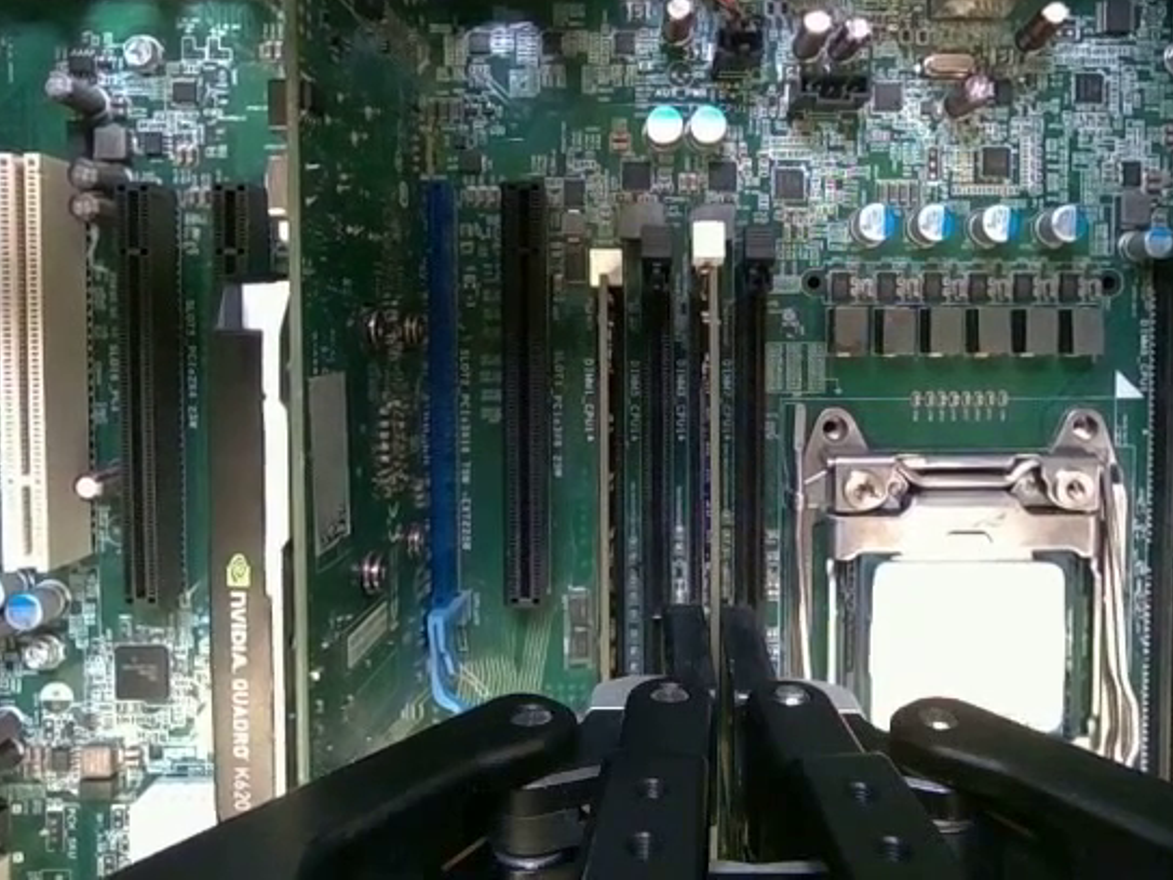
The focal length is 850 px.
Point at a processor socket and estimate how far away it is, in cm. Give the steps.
Position in the image: (968, 587)
Edge pixels: (798, 585), (1124, 585)
Span in pixels = 1124 − 798 = 326 px
True span ≈ 7.2 cm
Depth = focal length × true span ÷ span in pixels = 850 × 7.2 ÷ 326 = 18.8 cm
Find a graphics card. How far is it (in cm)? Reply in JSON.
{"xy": [249, 554], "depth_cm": 11.9}
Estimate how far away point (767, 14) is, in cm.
18.6
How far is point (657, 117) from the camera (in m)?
0.18
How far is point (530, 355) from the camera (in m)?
0.18
